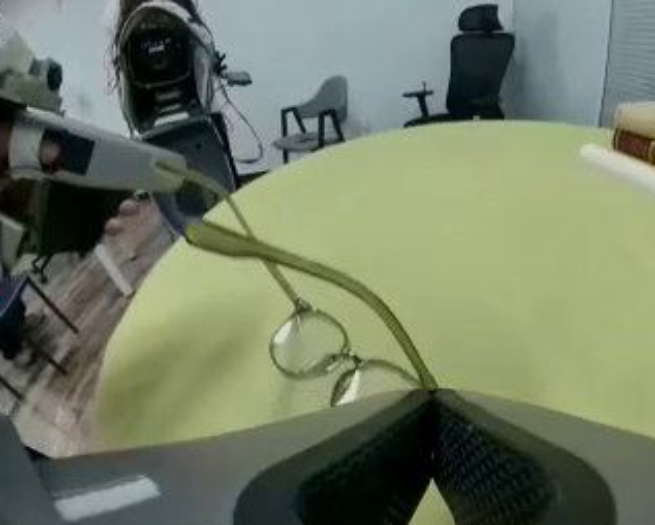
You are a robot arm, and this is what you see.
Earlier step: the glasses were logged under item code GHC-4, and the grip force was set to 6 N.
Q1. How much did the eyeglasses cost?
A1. The photo doesn't show what the eyeglasses cost, so I can't tell.

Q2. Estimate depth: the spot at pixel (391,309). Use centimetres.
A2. Approx. 23.8 cm

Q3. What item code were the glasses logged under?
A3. GHC-4

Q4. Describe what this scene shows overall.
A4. A pair of eyeglasses is over a round yellow-green table, with a gripper's dark textured fingers close to the camera at the bottom. Books sit at the table's right edge, and two empty chairs stand near the wall behind it. On the left there is more equipment and a wood-look floor.

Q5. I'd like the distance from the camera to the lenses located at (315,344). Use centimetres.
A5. Approx. 23.0 cm

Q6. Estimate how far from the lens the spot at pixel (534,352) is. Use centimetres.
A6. Approx. 16.9 cm

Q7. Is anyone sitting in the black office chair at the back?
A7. No, it's empty.

